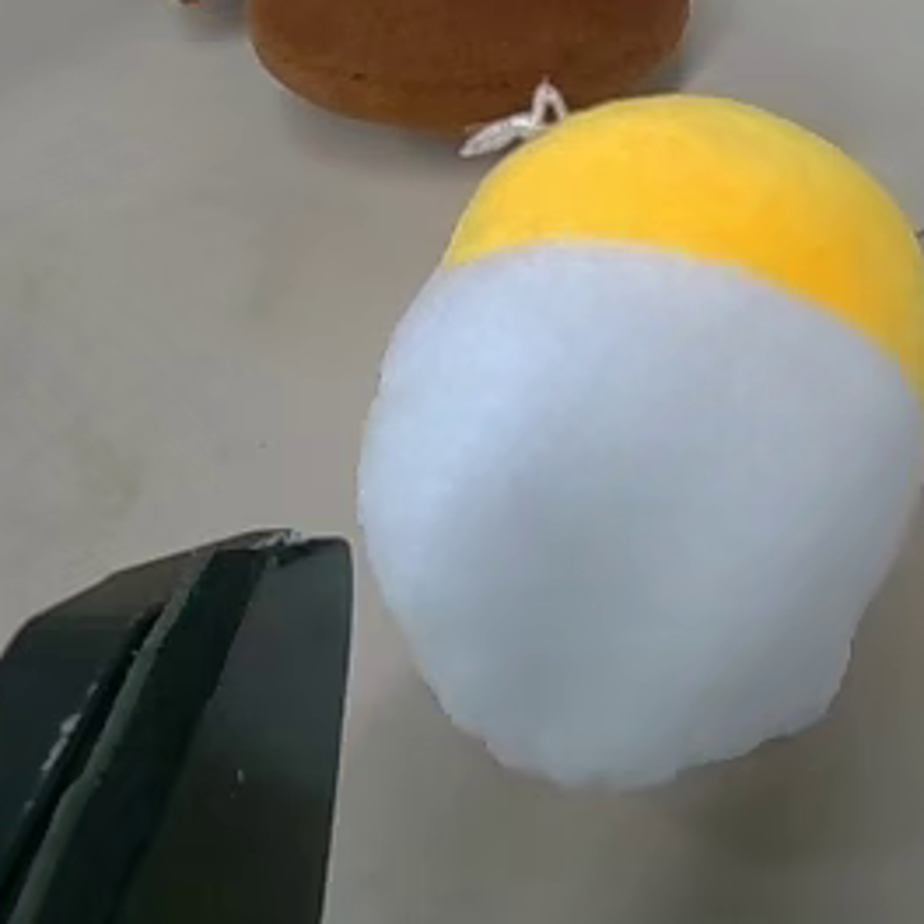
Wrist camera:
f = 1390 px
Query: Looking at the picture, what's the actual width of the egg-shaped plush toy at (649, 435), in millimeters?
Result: 57
